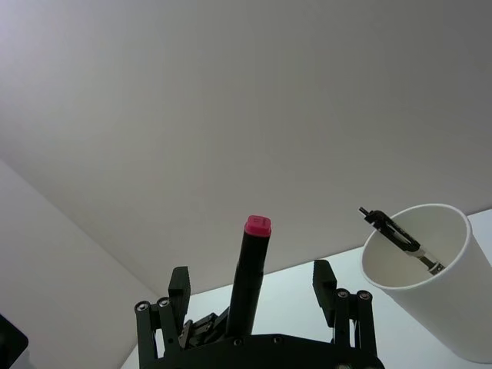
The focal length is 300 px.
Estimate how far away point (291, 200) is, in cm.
48.3
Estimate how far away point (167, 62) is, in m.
0.42
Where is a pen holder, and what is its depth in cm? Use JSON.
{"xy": [450, 301], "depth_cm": 21.9}
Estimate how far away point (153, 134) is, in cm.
51.6
